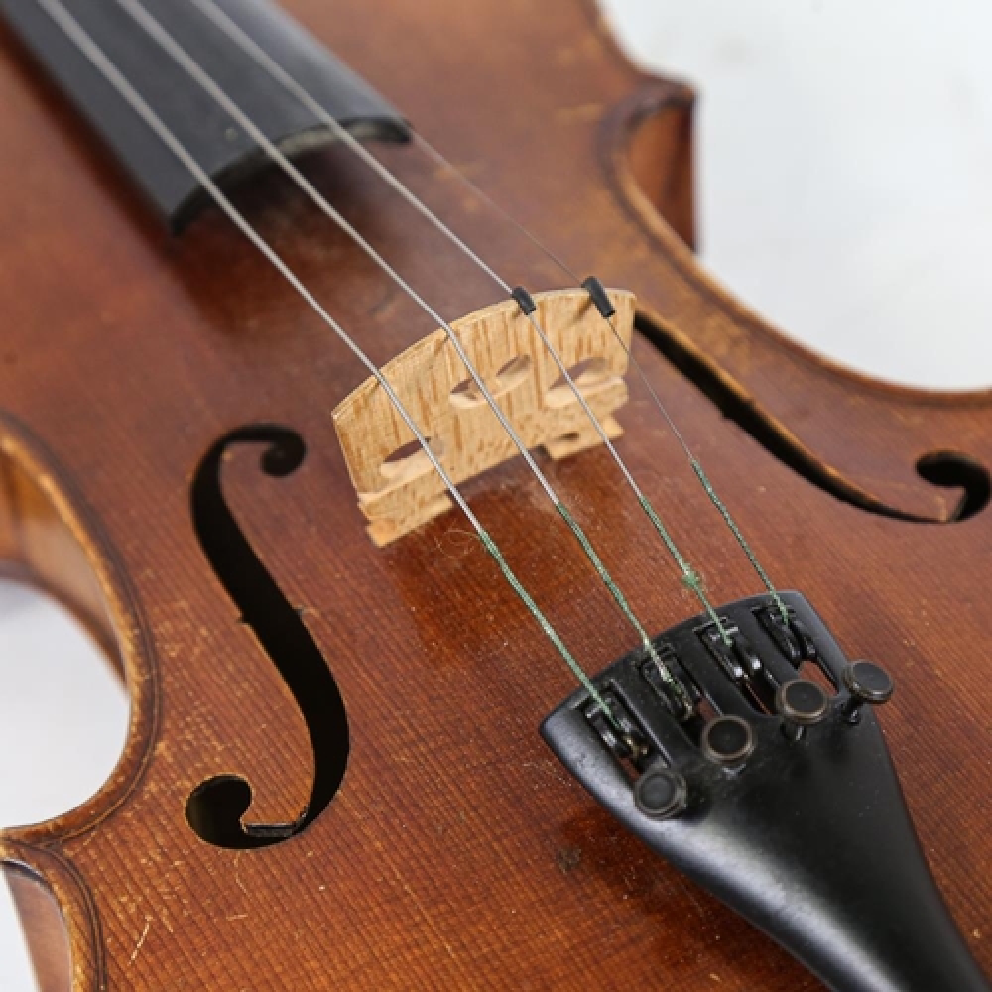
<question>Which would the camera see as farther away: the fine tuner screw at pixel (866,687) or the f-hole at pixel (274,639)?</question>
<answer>the f-hole</answer>
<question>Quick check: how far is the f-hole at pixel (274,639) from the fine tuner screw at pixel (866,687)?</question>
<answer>3.7 inches</answer>
